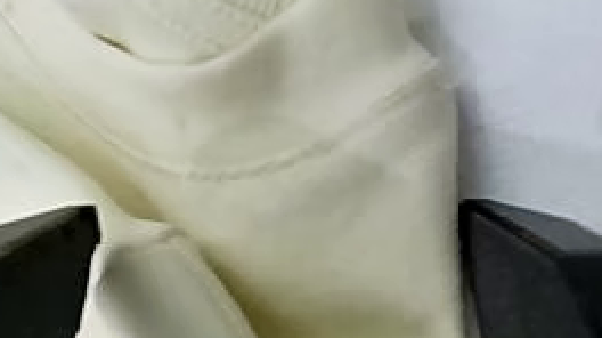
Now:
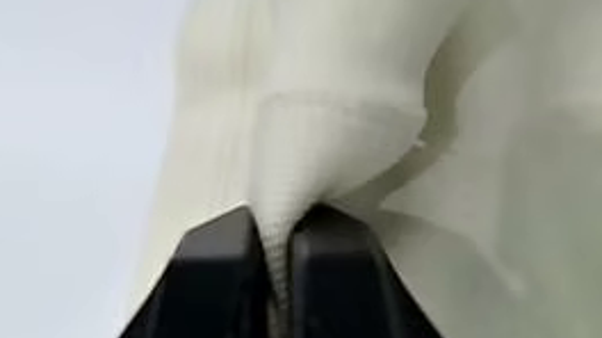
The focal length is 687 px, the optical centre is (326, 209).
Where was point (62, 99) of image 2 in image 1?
out of view
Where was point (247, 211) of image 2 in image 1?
moved
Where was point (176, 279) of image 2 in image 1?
on the gripper
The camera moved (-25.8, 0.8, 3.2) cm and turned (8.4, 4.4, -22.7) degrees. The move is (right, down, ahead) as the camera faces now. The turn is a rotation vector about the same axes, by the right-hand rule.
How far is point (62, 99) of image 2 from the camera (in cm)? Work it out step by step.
Same point in image 1: out of view, so can't triangulate
Depth by eye ≈ 21.5 cm
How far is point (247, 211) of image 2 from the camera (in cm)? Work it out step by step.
Same point in image 1: it moved, so can't triangulate
Depth by eye ≈ 8.2 cm
